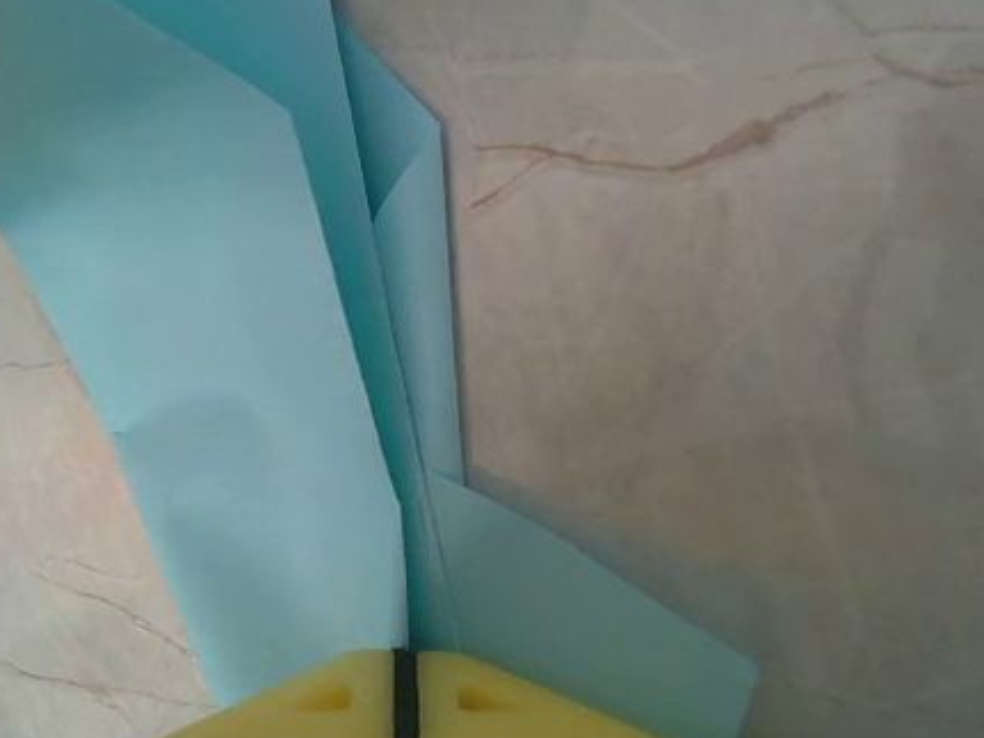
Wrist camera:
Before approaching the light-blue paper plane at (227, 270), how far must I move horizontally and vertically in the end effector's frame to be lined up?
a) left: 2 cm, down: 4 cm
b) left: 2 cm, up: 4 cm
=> b)
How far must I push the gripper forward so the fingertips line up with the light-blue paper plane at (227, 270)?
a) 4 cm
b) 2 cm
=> b)
